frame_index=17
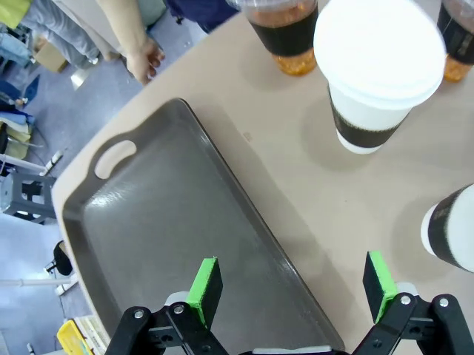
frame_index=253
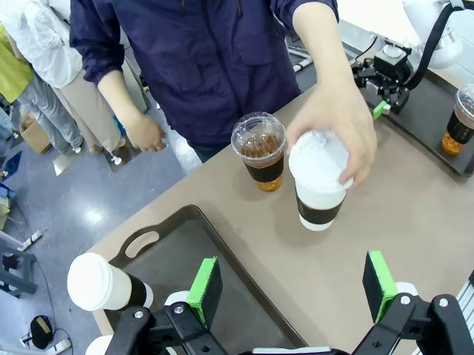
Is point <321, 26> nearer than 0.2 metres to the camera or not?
no
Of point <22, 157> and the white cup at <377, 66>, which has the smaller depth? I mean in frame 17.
the white cup at <377, 66>
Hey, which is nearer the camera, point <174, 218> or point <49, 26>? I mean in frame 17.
point <174, 218>
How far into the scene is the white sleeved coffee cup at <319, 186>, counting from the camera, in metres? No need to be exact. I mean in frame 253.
0.32 metres
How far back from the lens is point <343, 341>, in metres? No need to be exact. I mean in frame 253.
0.37 metres
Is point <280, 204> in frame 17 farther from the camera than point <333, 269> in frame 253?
no
